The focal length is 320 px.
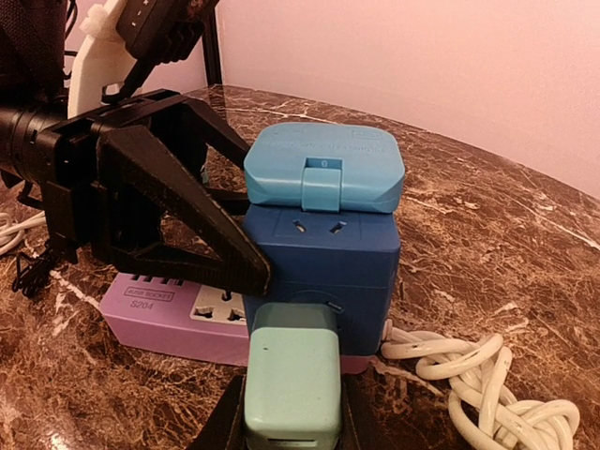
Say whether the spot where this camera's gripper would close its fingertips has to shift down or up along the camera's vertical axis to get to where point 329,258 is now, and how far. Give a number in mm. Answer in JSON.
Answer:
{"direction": "up", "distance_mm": 41}

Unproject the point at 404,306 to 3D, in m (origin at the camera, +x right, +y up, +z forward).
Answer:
(0.074, -0.053, 0.198)

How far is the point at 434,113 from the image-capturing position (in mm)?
455

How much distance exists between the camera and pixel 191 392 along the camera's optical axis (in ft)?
0.51

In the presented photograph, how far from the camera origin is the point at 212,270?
0.368ft

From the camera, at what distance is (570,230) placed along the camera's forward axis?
0.817 ft

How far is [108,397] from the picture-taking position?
0.15 metres

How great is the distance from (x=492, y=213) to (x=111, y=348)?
1.126ft

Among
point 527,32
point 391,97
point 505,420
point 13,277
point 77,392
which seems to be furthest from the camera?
point 391,97

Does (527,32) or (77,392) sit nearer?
(77,392)

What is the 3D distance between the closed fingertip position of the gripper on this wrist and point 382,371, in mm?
90

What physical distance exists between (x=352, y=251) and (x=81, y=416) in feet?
0.58

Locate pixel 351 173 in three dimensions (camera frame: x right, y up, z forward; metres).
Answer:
(0.022, 0.019, 0.115)

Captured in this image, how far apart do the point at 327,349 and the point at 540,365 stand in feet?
0.55

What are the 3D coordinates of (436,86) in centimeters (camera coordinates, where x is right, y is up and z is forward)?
(22.4, 21.5, 43.1)

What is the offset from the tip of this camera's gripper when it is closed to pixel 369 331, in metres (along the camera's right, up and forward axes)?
(0.031, 0.010, 0.029)

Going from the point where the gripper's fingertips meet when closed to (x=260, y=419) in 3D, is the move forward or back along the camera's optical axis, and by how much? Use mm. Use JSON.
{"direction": "back", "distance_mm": 25}

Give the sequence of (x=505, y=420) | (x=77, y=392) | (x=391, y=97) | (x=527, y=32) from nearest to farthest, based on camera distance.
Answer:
1. (x=505, y=420)
2. (x=77, y=392)
3. (x=527, y=32)
4. (x=391, y=97)

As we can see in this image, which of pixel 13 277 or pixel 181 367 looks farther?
pixel 13 277

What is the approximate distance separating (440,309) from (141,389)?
0.19 metres

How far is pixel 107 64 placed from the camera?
116 mm

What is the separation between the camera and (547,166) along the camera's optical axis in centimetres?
35.9

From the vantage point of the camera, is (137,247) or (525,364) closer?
(137,247)

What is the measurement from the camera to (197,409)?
14.7cm

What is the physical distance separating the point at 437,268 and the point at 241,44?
675 millimetres

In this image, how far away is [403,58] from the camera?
44.4 cm

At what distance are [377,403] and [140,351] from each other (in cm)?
14.2
